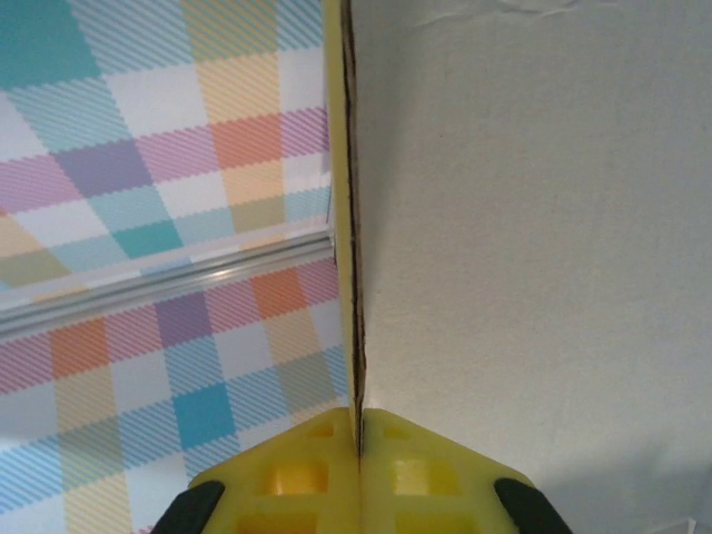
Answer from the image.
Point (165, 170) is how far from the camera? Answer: 56.6 cm
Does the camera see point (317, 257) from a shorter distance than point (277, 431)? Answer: nope
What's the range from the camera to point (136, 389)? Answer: 72.2 cm
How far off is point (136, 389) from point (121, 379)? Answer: 3.1 cm
